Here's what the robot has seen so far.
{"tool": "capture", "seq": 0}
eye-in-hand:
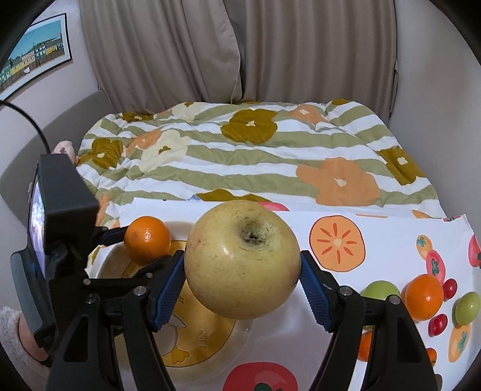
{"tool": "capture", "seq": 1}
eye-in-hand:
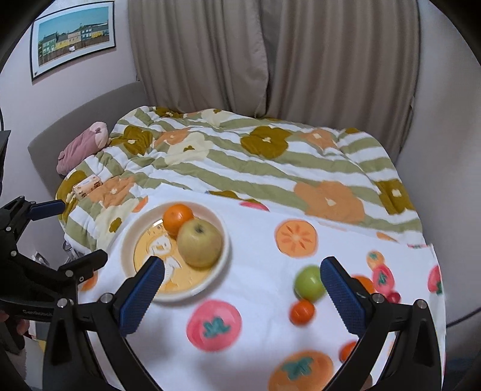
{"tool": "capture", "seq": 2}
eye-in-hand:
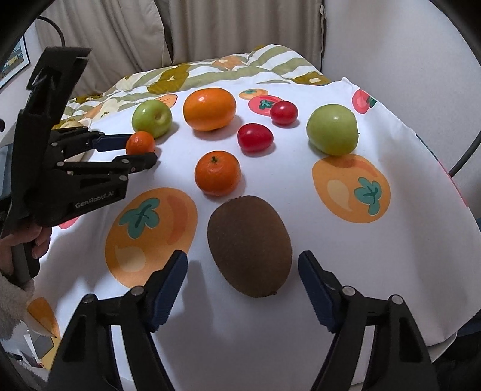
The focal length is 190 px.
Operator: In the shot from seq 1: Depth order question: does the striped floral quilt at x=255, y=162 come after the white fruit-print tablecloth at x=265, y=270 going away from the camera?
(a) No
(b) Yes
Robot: b
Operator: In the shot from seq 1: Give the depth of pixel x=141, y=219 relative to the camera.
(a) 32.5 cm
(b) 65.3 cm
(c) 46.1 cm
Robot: a
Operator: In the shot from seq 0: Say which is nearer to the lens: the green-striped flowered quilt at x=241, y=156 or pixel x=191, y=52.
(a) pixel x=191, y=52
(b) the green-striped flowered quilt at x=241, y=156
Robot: b
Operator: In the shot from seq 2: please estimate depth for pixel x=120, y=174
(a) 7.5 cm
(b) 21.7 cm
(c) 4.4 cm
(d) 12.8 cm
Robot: d
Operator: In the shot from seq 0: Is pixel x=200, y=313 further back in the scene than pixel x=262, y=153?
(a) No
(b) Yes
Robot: a
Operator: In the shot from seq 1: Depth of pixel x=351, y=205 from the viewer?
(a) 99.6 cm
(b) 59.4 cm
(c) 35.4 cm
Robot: b
